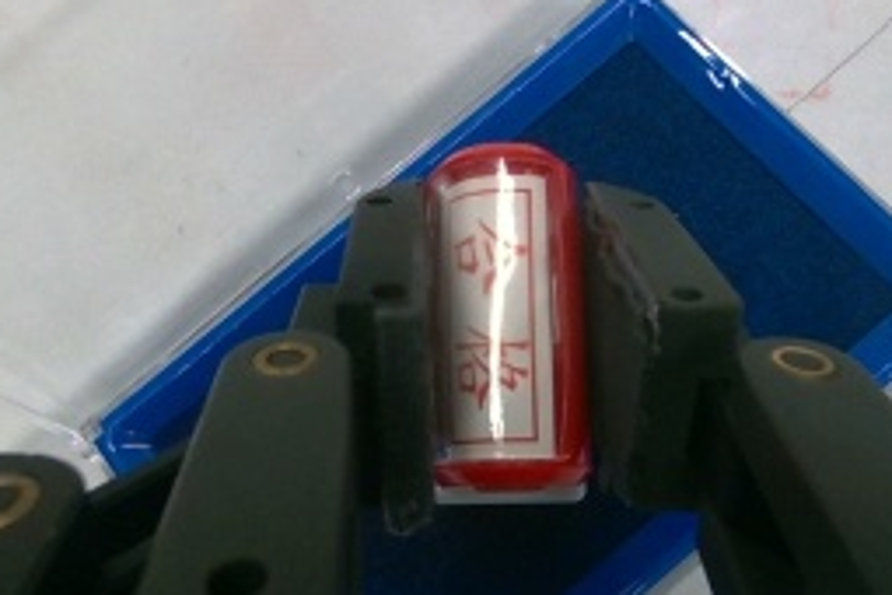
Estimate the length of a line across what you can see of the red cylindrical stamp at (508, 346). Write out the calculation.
True size ≈ 4.9 cm
Endpoints: (502, 144), (513, 498)
Size in the image = sqrt((513 - 502)^2 + (498 - 144)^2) = 354 px
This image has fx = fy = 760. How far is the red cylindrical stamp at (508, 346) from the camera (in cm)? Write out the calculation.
Depth = focal length * true size / size in the image = 760 * 4.9 / 354 = 10.5 cm
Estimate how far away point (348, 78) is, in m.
0.164
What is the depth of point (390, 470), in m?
0.089
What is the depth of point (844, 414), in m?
0.072
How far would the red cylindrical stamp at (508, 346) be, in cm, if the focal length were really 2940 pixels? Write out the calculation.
Depth = focal length * true size / size in the image = 2940 * 4.9 / 354 = 40.7 cm
